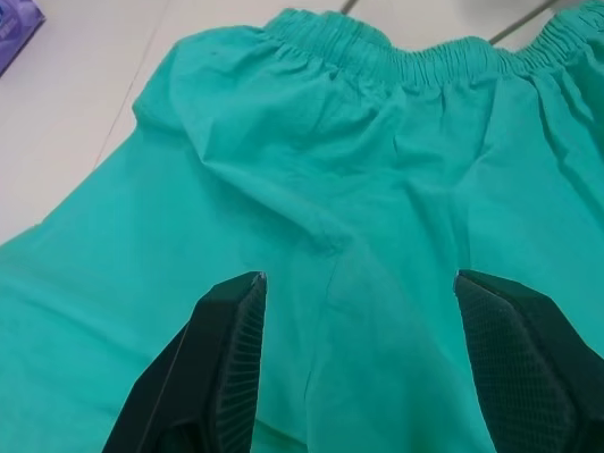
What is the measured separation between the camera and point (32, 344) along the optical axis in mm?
198

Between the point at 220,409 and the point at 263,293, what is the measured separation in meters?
0.039

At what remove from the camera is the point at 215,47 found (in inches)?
9.74

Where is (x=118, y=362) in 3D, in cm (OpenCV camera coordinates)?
(-7.8, 5.9, 19.2)

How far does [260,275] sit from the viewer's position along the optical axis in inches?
3.88

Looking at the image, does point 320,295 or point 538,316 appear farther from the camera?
point 320,295

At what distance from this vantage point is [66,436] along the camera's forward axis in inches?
6.86

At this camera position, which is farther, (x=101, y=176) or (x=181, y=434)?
(x=101, y=176)

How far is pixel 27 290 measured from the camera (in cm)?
21.3

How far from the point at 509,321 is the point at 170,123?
21.2cm

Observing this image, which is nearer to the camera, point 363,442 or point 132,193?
point 363,442

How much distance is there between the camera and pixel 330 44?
0.253 meters

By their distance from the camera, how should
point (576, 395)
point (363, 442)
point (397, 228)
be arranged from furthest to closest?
point (397, 228), point (363, 442), point (576, 395)

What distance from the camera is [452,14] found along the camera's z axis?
323 millimetres

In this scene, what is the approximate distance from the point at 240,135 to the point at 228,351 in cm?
16.7

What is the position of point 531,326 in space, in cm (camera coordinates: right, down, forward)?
(3.7, 1.6, 6.9)

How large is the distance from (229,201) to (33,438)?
128 mm

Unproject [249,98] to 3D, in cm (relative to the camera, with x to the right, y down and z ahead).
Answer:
(-2.7, -6.5, 23.2)

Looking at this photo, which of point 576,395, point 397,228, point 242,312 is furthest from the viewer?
point 397,228

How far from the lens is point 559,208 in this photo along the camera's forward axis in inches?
7.96

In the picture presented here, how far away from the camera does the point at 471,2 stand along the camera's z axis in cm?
32.7

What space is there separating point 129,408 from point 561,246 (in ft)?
0.616

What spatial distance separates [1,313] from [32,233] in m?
0.052
